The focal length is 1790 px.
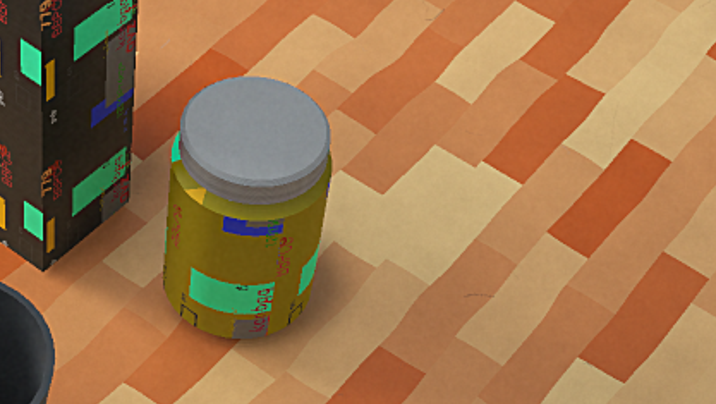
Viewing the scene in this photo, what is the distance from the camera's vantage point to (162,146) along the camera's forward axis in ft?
2.847

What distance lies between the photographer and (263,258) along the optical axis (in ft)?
2.460

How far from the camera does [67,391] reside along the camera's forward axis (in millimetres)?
768

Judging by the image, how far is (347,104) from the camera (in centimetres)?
90.3

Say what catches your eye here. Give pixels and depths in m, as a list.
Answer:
- jar [246,207]: 0.730 m

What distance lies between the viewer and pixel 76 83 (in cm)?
74.0

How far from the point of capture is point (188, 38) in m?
0.919

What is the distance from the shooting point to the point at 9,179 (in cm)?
77.7

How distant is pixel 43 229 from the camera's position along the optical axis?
78.5 centimetres
